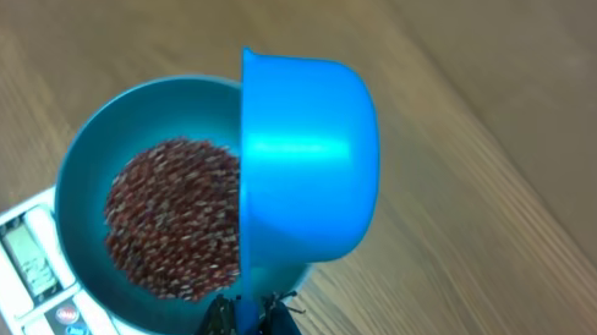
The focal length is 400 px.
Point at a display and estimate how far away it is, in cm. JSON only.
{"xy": [31, 258], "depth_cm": 29.4}
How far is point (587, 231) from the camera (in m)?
0.408
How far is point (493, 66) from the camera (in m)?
0.400
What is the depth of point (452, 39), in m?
0.422
